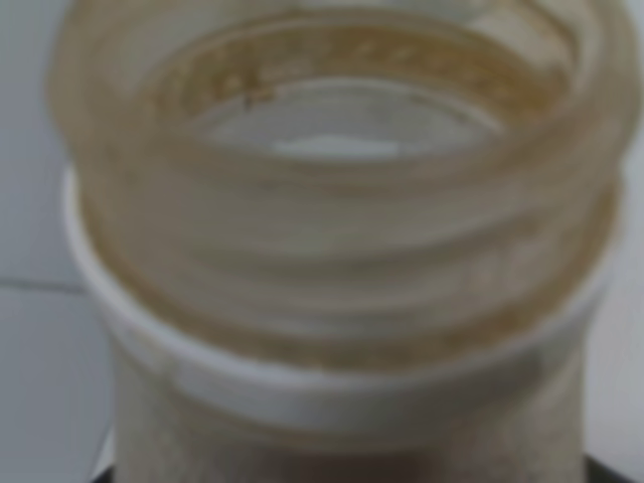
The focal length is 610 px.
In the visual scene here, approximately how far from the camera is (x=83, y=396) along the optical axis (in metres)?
0.46

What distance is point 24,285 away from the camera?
462 mm

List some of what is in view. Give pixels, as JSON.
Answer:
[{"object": "drink", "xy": [332, 301]}]

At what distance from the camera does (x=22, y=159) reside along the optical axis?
0.44 metres

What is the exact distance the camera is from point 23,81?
1.422 ft

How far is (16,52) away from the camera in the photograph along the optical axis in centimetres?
42.9
